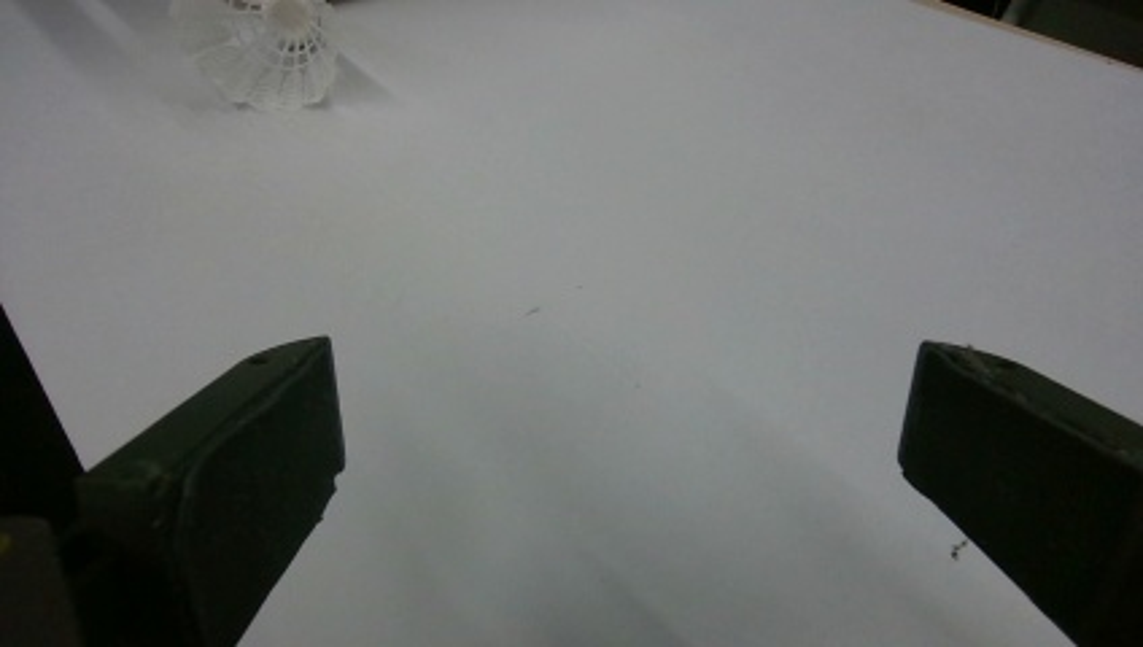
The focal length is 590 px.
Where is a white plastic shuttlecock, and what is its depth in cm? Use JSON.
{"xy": [254, 41], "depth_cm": 26.7}
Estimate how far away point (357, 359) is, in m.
0.17
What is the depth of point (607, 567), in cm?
13.8
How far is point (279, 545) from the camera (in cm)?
7.1
